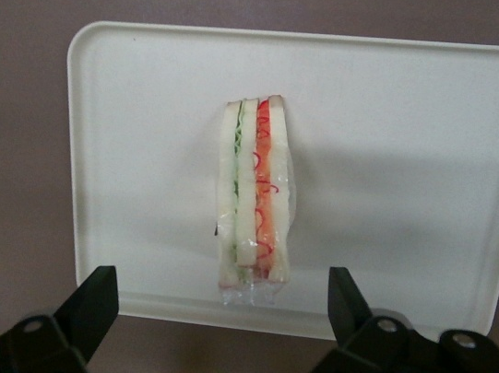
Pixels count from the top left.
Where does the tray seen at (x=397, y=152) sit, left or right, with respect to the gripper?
Right
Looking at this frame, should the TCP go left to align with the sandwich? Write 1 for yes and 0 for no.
0
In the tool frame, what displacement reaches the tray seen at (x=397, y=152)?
13.2 cm right, then 3.4 cm up, then 13.8 cm forward
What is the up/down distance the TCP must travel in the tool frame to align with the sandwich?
1.4 cm up
